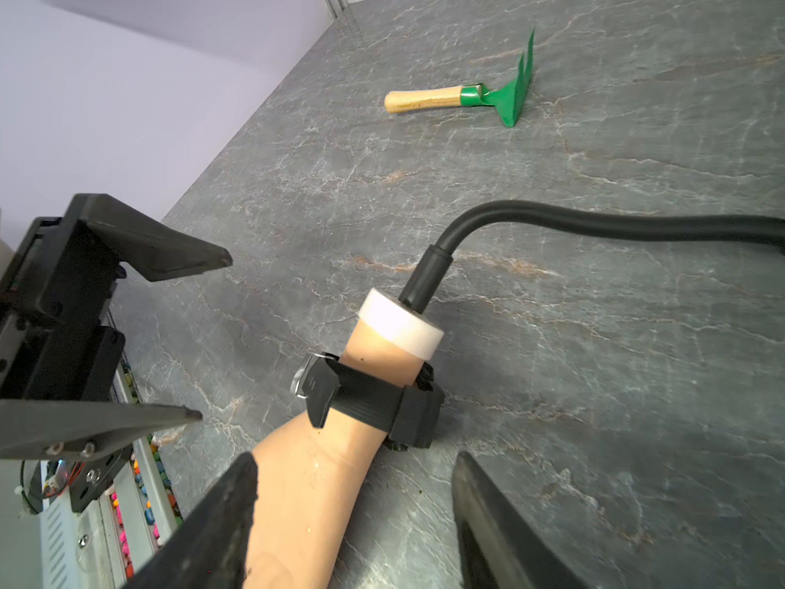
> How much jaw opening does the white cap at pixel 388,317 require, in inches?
0.7 in.
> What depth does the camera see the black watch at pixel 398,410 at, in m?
0.170 m.
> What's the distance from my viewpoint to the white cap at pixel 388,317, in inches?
6.9 in.
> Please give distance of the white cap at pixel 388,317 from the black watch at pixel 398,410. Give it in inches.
1.8 in.
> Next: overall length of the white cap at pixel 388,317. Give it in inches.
1.8 in.
